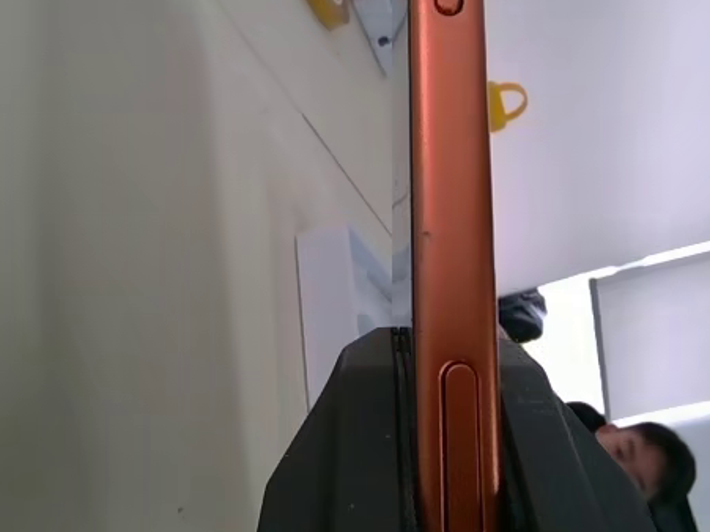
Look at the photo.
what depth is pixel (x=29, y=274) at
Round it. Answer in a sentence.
The distance between the lens and pixel (x=29, y=274) is 11 cm.
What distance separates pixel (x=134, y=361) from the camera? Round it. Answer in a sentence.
The range from the camera to pixel (x=134, y=361) is 13 cm.
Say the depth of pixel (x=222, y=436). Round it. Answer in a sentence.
From the lens, pixel (x=222, y=436) is about 15 cm away.
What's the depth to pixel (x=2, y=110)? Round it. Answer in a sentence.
In this image, the depth of pixel (x=2, y=110) is roughly 11 cm.
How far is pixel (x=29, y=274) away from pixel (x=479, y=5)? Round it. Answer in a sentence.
The distance separating pixel (x=29, y=274) and pixel (x=479, y=5) is roughly 9 cm.
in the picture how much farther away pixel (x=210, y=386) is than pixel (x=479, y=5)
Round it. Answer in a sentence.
Pixel (x=210, y=386) sits deeper in the scene than pixel (x=479, y=5), by 8 cm.
